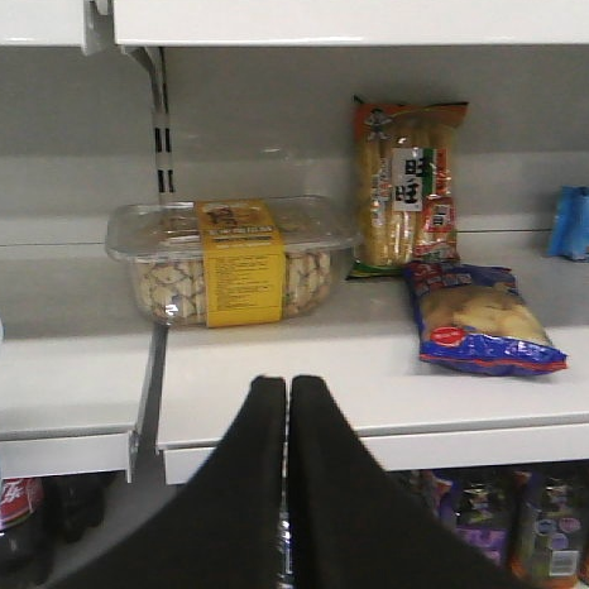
Question: from the fingertips, is the yellow label at (243, 247) under 700 mm away
Answer: Yep.

